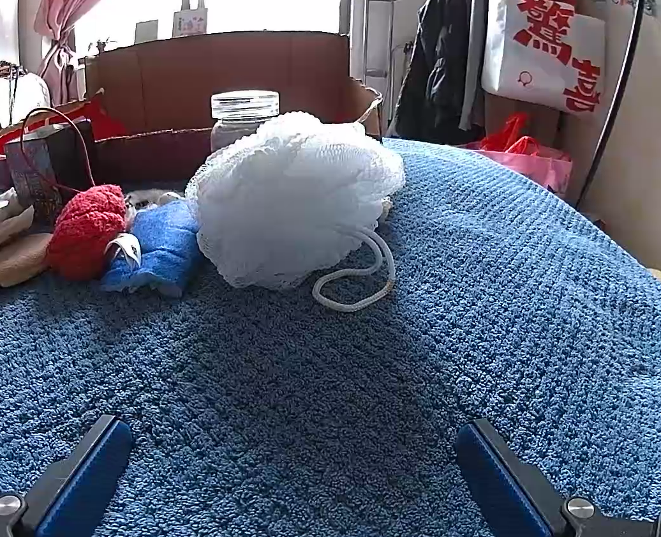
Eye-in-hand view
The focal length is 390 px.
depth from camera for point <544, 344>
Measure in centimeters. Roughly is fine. 15 cm
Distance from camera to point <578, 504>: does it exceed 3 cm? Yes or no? yes
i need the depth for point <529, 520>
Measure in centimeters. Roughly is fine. 6 cm
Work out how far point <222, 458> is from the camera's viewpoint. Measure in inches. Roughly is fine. 4 in
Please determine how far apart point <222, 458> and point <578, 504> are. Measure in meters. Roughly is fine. 0.09 m
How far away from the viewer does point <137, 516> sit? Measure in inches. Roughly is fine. 3 in
